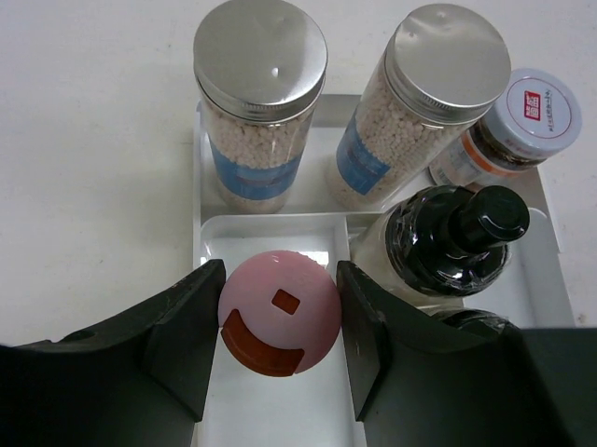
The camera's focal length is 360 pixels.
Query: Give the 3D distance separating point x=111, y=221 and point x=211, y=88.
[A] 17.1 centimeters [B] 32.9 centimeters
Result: [A] 17.1 centimeters
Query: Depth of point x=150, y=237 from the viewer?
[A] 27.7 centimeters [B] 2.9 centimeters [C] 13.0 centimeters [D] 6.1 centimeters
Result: [A] 27.7 centimeters
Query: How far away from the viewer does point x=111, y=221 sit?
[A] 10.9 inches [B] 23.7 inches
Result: [A] 10.9 inches
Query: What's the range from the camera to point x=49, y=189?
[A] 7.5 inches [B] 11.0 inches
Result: [B] 11.0 inches
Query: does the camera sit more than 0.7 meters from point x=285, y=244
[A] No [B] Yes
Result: [A] No
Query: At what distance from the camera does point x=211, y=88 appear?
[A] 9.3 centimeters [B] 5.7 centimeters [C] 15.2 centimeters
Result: [C] 15.2 centimeters
